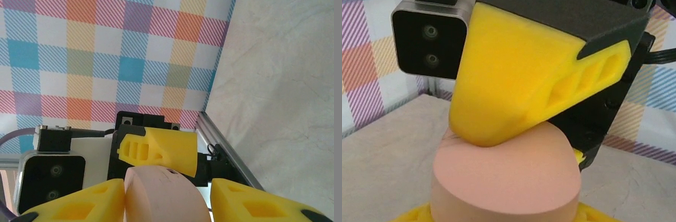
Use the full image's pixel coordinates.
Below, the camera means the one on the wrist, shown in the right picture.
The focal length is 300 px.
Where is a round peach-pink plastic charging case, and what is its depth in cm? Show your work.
Position in the image: (505, 185)
Endpoints: (431, 207), (578, 197)
Span in pixels = √((578 − 431)² + (207 − 197)²) = 147 px
Physical span ≈ 3.5 cm
Depth = focal length × physical span ÷ span in pixels = 300 × 3.5 ÷ 147 = 7.1 cm
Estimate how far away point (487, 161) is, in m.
0.076
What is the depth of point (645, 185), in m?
0.519
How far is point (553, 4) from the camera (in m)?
0.090
